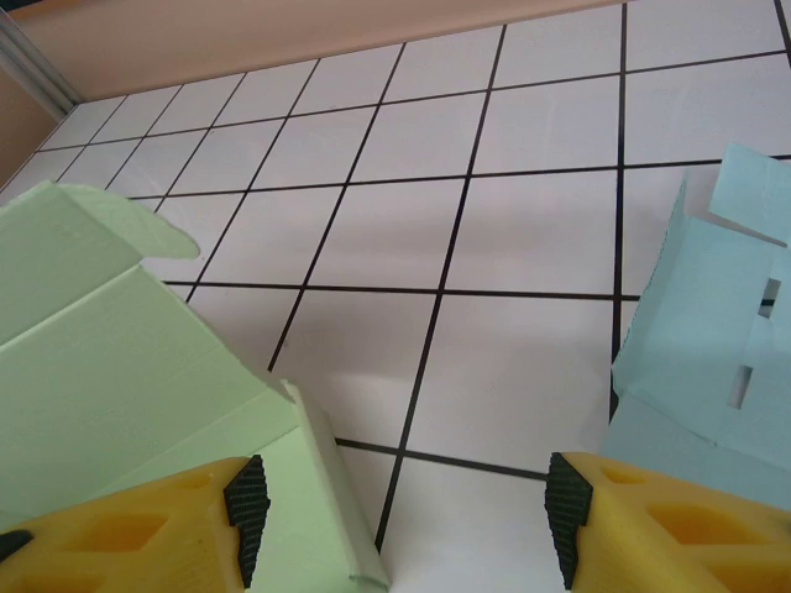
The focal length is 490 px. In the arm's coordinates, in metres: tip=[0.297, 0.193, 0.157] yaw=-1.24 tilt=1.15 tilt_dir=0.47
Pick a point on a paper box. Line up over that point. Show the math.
Paper box: at (125, 394)
Going straight down, the gripper lands at: (516, 589)
Gap right in the picture ≈ -0.138 m
Gap up in the picture ≈ 0.066 m
Picture right, in the arm's axes = (cos(yaw), sin(yaw)) = (cos(-1.24), sin(-1.24)) = (0.325, -0.946)
Picture up, in the arm's axes = (-sin(yaw), cos(yaw)) = (0.946, 0.325)
Move = gap right × picture right + gap up × picture up = -0.138 × (0.325, -0.946) + 0.066 × (0.946, 0.325) = (0.018, 0.152) m
Goal = tip + move = (0.297, 0.193) + (0.018, 0.152) = (0.315, 0.345) m
Length of the move = √(0.018² + 0.152²) = 0.153 m
Lined up before the move (within 0.02 m)? 0.153 ≥ 0.02, so no
